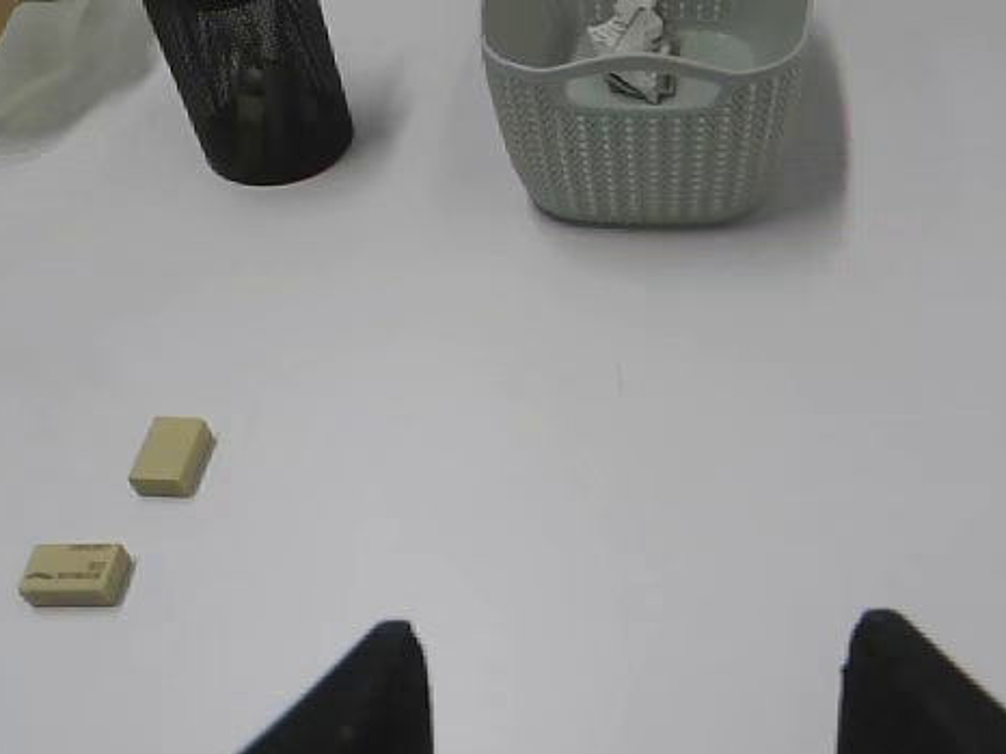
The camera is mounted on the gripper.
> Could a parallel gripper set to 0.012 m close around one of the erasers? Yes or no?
no
